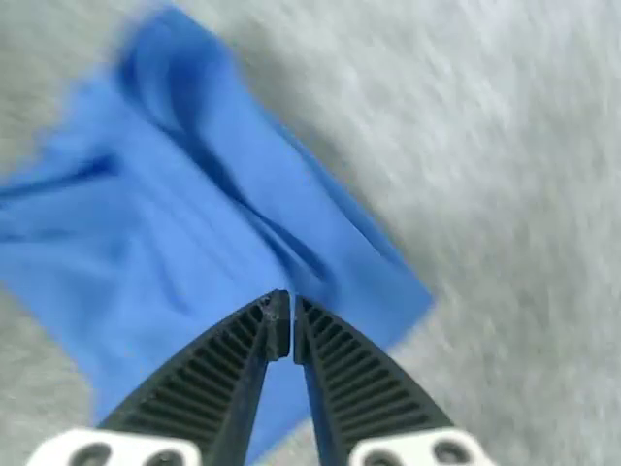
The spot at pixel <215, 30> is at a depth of 18.3 cm.
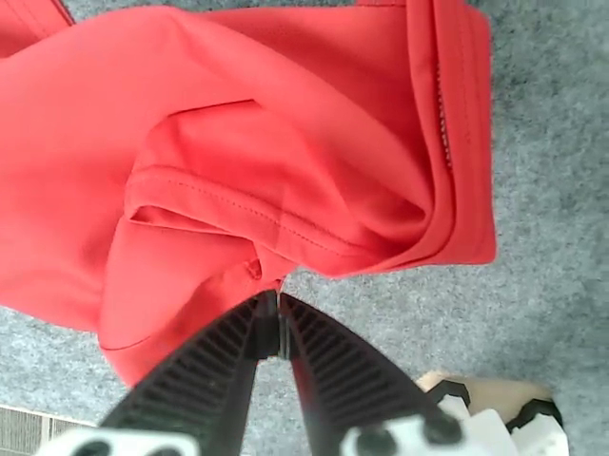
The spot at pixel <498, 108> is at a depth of 19.3 cm.
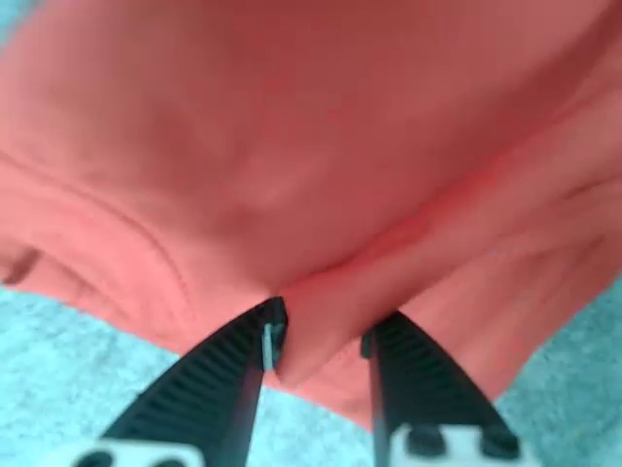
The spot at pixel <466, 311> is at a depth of 15.2 cm.
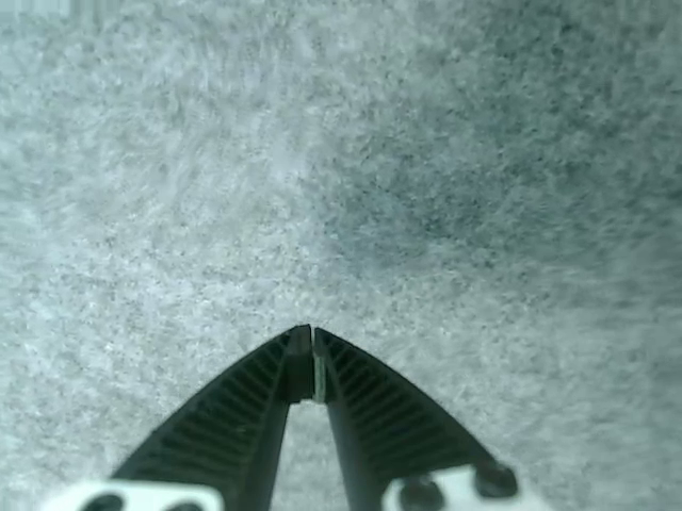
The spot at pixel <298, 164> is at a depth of 14.2 cm.
